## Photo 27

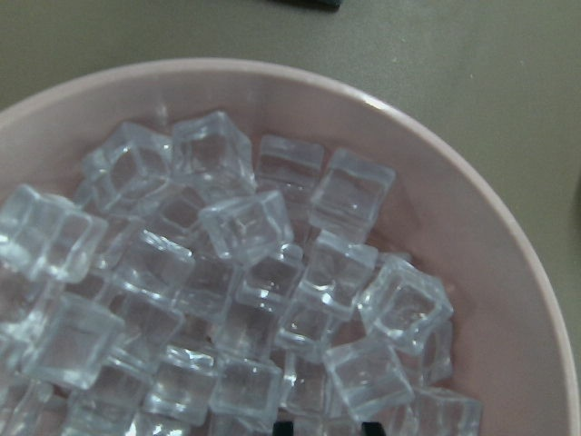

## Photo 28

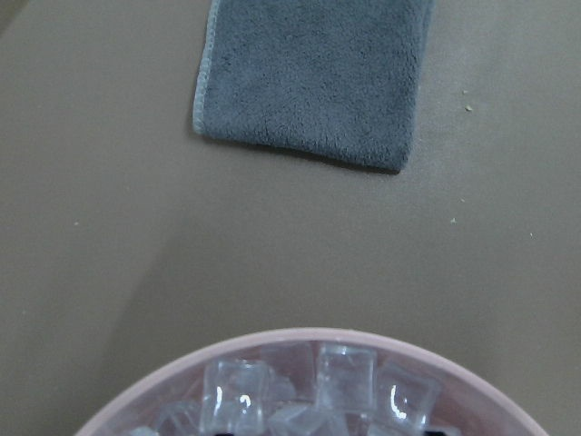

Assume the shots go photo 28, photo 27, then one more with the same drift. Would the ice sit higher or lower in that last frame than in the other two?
higher
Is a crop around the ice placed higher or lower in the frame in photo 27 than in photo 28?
higher
